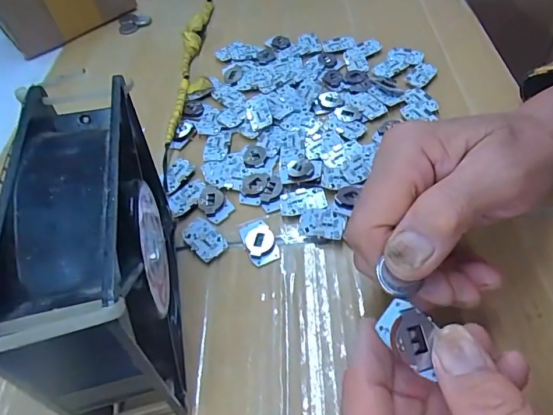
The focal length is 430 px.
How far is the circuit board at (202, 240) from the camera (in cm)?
26.7
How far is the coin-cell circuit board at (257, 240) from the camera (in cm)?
26.4
